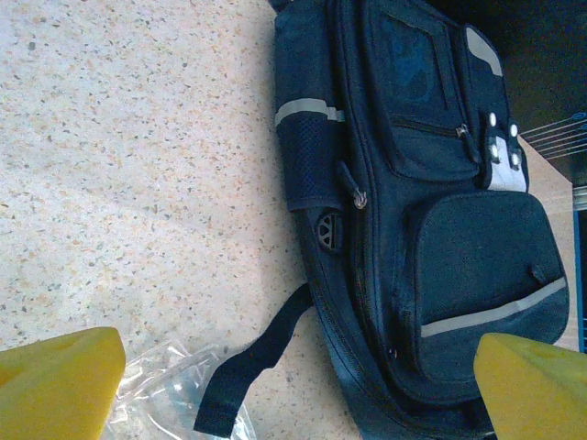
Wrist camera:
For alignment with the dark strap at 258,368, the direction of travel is left.
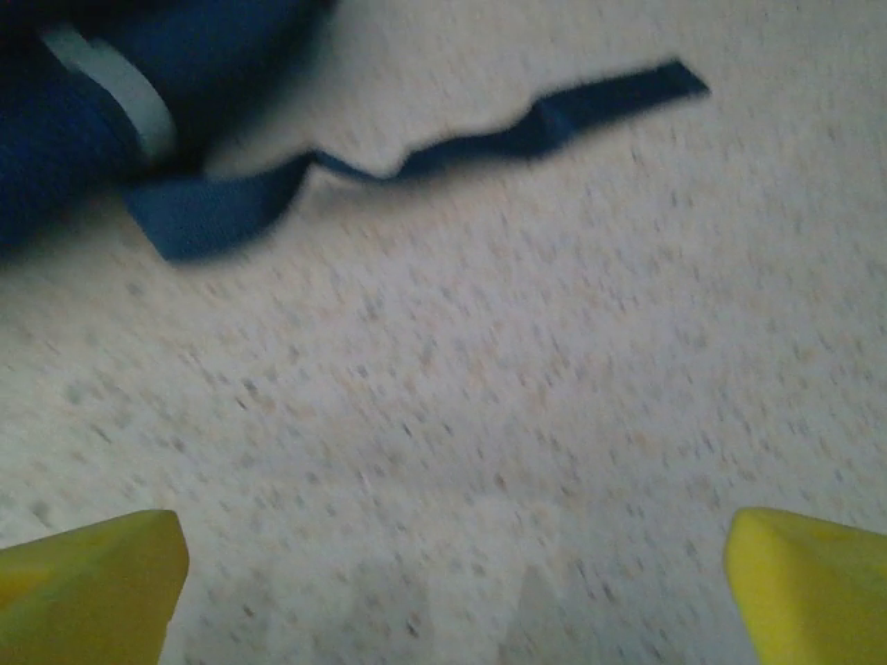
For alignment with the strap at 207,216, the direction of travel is left.
